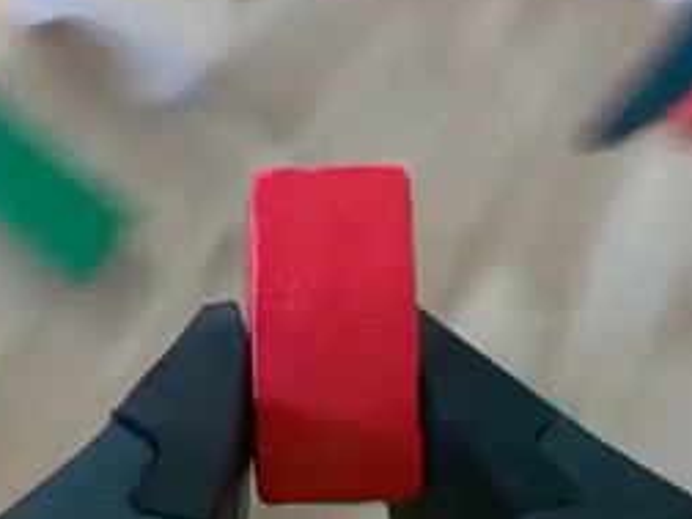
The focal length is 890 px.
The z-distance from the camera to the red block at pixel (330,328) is 3.3 inches.
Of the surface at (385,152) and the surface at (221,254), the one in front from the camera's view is the surface at (221,254).
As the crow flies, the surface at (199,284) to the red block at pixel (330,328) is 7.8 inches.
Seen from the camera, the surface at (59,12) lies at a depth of 10.1 inches.
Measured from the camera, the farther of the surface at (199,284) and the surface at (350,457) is the surface at (199,284).
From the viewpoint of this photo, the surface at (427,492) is 3.2 inches away.
